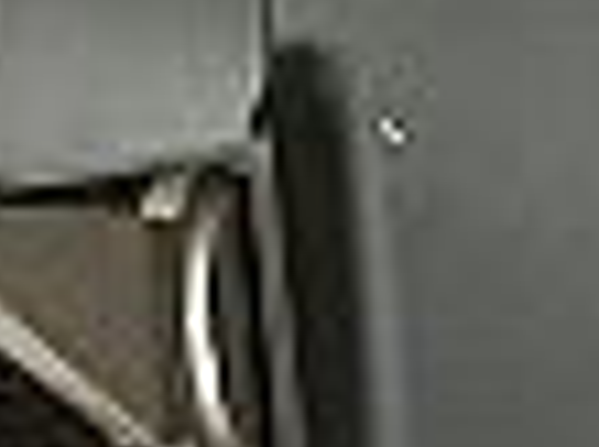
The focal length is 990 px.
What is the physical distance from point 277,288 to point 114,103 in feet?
0.495

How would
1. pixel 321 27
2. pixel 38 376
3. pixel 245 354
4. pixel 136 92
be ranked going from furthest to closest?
pixel 136 92, pixel 321 27, pixel 245 354, pixel 38 376

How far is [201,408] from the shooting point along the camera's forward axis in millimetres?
343

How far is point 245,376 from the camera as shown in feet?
1.177

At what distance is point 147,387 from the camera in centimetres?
32.9

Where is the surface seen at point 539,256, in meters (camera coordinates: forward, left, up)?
(0.380, -0.092, -0.012)

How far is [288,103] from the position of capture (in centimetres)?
41.2

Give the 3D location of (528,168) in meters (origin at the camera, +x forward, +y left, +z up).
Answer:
(0.384, -0.089, 0.022)

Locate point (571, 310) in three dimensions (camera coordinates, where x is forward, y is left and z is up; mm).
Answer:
(375, -102, -32)

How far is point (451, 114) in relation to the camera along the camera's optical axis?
1.292ft

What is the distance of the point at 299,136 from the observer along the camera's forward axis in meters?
0.408

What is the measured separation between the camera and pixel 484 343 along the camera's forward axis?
1.247 feet

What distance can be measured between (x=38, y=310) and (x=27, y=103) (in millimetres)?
226

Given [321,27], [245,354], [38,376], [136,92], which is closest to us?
[38,376]

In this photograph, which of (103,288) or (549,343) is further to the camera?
(549,343)

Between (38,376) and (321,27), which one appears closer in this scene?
(38,376)

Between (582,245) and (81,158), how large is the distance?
0.242m

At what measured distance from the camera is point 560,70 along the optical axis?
386 millimetres

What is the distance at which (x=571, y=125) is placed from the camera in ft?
1.254

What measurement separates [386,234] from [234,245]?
6.6 cm

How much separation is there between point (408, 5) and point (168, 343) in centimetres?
17.2

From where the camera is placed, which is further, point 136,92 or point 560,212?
point 136,92

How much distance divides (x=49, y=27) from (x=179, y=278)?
0.703 ft
